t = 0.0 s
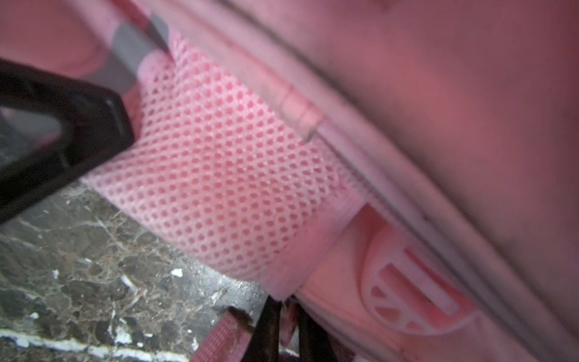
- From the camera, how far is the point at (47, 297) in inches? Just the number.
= 4
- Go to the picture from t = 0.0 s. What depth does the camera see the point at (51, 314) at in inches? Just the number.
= 5
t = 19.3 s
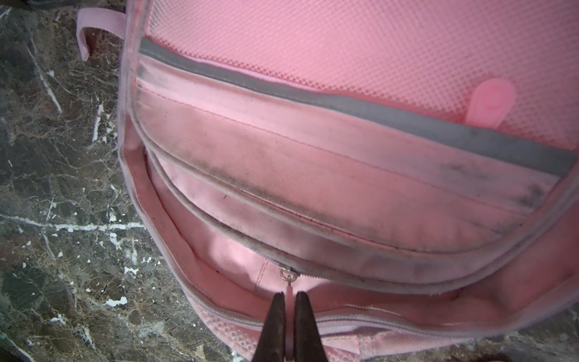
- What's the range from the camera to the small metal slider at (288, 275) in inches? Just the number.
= 5
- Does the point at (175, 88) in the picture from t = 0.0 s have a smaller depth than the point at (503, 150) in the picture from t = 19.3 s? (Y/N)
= Y
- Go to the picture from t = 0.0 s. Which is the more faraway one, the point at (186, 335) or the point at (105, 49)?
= point at (186, 335)
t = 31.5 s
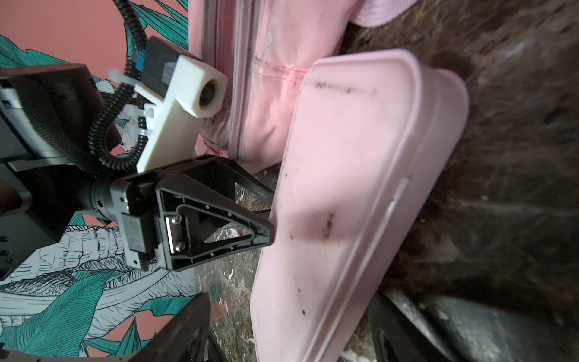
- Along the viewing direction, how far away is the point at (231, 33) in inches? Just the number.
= 5
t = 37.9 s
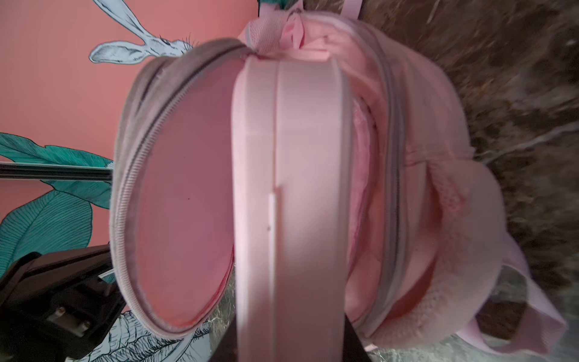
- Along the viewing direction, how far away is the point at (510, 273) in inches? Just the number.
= 5
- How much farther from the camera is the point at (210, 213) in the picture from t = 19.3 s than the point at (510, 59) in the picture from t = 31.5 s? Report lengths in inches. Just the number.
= 2
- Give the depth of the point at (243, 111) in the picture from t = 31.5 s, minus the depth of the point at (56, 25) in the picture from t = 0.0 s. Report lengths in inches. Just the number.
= 3
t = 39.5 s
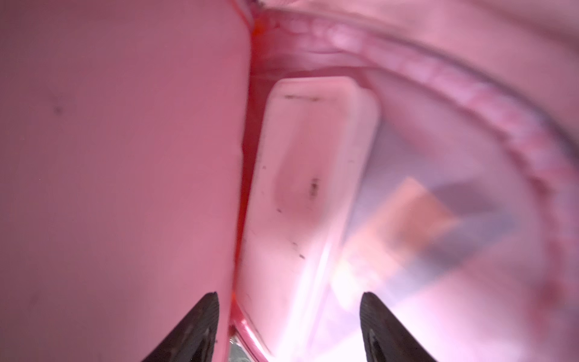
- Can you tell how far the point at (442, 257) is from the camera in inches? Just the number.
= 4
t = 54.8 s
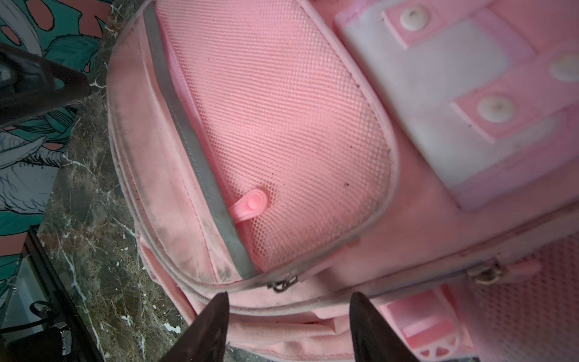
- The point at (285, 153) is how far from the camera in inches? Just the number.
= 4
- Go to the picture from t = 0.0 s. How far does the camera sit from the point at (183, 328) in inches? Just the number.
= 4
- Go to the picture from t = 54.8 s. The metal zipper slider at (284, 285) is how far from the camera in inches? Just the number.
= 4
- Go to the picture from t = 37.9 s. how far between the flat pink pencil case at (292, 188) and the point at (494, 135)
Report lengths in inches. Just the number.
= 6
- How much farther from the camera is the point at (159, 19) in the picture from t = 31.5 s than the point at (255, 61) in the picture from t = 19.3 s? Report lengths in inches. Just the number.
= 17
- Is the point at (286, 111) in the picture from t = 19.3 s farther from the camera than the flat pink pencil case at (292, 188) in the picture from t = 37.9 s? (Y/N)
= Y
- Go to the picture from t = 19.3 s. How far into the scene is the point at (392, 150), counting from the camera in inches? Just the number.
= 4
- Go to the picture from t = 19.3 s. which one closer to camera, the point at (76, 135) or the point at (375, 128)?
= point at (375, 128)
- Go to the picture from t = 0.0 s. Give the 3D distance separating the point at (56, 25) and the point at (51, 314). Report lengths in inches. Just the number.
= 6
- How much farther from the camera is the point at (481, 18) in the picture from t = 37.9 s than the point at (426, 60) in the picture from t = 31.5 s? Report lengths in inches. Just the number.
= 2
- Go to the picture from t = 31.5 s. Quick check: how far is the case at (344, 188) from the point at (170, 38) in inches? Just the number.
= 29
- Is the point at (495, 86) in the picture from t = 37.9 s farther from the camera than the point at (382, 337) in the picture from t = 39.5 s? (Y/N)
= Y
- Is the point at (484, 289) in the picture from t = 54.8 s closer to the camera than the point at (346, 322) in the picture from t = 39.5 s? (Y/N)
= Y
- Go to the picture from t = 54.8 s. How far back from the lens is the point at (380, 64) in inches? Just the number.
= 4
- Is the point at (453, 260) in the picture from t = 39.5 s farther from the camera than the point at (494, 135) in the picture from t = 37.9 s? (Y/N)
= N
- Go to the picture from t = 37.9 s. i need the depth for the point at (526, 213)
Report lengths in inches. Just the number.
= 5
